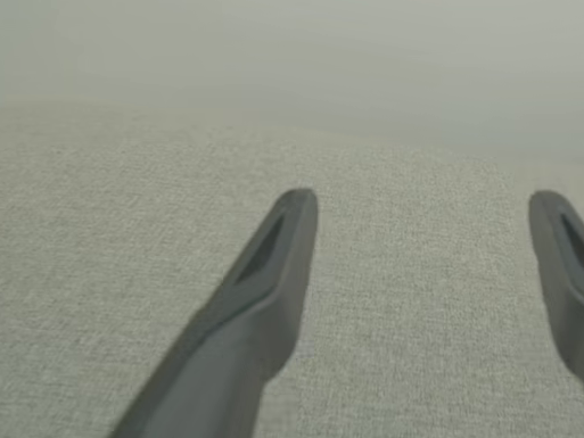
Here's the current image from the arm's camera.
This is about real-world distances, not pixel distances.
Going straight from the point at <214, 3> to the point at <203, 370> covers 27.8 inches.
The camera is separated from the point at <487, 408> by 8.9 inches.
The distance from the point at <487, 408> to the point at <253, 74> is 23.9 inches.
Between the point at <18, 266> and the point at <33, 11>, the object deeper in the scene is the point at <33, 11>.
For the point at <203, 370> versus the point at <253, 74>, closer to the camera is the point at <203, 370>.
